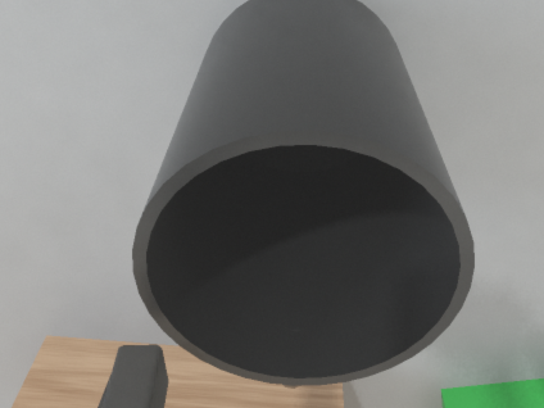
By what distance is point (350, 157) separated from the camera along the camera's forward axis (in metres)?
0.21

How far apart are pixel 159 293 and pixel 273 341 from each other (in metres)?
0.04

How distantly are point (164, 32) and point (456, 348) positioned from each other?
20.6cm

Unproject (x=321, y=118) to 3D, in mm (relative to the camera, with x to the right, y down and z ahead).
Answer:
(9, -16, 104)

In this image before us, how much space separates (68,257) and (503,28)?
0.20 m

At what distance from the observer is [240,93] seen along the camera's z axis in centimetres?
12.0

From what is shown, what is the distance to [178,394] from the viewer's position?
0.27m

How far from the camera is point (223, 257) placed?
166mm

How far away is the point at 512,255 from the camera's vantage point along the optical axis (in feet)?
0.80

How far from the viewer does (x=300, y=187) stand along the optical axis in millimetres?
210

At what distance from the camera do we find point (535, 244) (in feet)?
0.79

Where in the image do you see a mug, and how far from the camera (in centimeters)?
[303, 217], 19.5 centimeters

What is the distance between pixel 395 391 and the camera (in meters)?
0.30

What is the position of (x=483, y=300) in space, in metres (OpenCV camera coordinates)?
(0.100, 0.046, 0.261)
